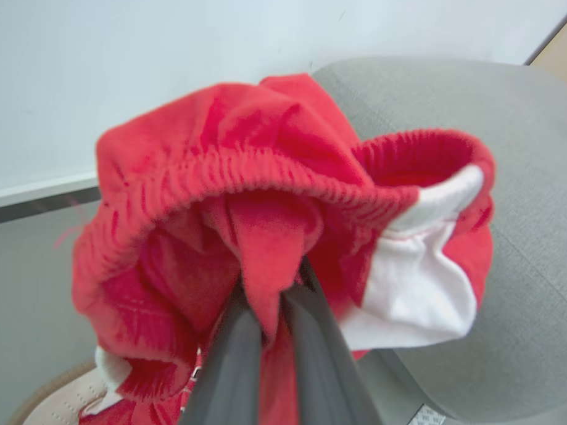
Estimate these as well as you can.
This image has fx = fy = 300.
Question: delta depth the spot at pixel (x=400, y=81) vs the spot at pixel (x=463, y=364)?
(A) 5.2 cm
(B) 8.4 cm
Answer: (B)

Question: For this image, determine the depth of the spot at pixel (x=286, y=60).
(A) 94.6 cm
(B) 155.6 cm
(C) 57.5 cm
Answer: (C)

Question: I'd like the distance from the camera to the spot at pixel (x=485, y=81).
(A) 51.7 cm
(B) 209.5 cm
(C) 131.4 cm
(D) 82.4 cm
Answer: (A)

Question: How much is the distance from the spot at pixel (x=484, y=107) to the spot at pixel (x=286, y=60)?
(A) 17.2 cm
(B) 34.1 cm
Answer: (B)

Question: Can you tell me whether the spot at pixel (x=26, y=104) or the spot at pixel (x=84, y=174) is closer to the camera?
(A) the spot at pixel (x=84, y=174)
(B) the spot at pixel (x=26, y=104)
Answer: (B)

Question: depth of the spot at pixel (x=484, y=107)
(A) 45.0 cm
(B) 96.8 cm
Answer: (A)

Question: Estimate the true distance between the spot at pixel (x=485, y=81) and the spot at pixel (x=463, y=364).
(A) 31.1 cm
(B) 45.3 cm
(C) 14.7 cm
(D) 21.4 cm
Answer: (B)

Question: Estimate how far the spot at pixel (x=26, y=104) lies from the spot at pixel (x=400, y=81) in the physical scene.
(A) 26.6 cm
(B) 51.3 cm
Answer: (B)

